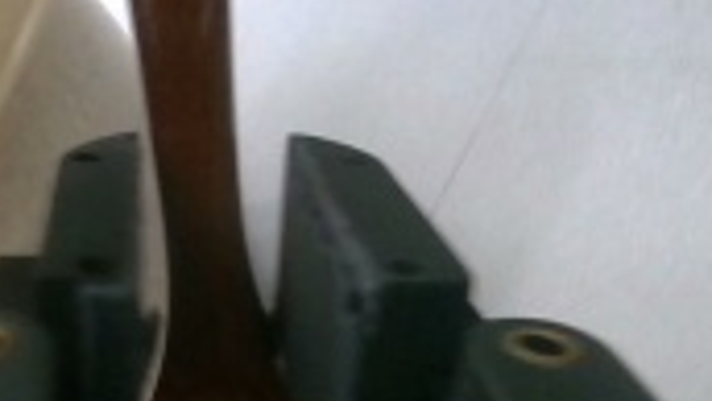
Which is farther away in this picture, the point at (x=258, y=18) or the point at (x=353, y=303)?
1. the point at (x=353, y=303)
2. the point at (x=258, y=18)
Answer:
2. the point at (x=258, y=18)
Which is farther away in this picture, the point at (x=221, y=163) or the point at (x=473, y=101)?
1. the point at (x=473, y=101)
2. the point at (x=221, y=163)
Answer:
1. the point at (x=473, y=101)
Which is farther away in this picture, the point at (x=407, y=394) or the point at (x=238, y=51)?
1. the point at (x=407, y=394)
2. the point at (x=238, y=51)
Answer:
2. the point at (x=238, y=51)
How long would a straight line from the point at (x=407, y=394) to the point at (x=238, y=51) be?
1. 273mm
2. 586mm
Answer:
1. 273mm
